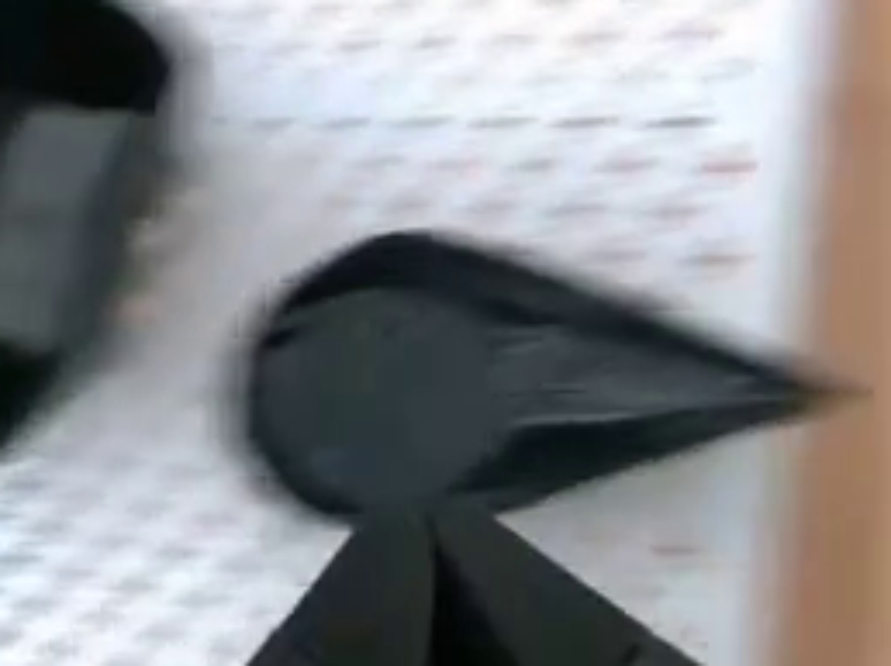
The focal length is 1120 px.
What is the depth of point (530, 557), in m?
0.089
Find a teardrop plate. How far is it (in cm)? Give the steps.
Position in the image: (495, 388)
Endpoints: (248, 386), (747, 352)
Apparent size = √((747 - 248)² + (386 - 352)²) = 500 px
Physical size ≈ 7.7 cm
Distance = focal length × physical size / apparent size = 1120 × 7.7 / 500 = 17.2 cm
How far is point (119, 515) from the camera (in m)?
0.217
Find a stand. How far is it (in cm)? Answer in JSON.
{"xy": [36, 222], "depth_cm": 20.3}
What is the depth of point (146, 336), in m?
0.218
